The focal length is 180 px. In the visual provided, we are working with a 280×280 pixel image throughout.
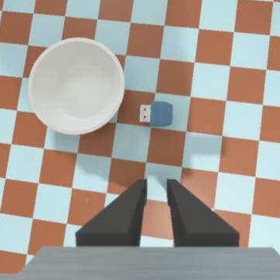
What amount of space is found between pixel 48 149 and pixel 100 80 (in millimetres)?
76

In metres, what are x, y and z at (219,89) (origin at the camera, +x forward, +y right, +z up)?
(0.148, 0.069, 0.043)

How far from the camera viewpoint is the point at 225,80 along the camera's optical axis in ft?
0.483

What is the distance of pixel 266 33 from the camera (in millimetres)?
145

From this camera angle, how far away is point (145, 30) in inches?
6.26

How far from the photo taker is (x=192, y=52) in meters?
0.152

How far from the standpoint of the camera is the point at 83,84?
0.159 metres

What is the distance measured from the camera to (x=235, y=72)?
5.77 inches

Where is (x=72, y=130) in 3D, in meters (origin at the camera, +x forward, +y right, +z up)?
(0.145, -0.052, 0.007)

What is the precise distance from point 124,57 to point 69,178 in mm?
117

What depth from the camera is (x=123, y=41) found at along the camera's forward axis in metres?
0.161

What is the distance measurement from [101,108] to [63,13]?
0.320 feet

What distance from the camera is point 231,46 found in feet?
0.486

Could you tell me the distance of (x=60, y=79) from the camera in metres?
0.162

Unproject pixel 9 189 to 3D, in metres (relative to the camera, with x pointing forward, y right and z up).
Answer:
(0.167, -0.114, -0.044)
